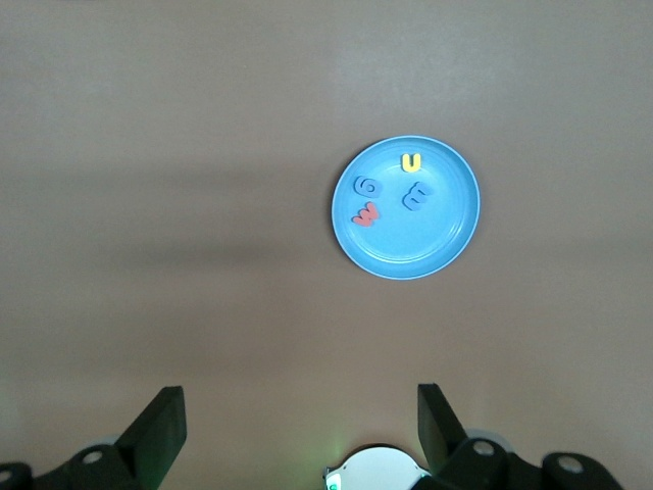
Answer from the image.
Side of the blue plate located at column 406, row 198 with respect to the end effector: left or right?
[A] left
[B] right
[B]
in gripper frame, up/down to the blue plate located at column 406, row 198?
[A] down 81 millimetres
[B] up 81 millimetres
[B]
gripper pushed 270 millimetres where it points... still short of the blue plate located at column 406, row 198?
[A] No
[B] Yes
[B]
